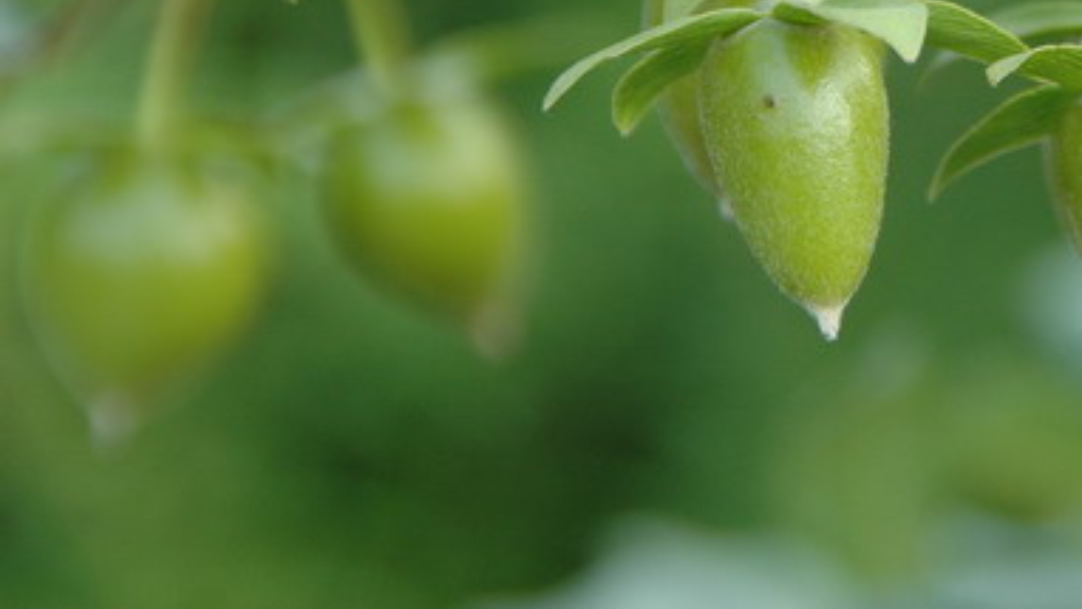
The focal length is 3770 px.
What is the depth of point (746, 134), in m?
0.27
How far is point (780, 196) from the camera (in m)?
0.27
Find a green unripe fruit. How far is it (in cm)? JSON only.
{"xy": [800, 154], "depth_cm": 26.6}
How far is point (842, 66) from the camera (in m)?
0.27
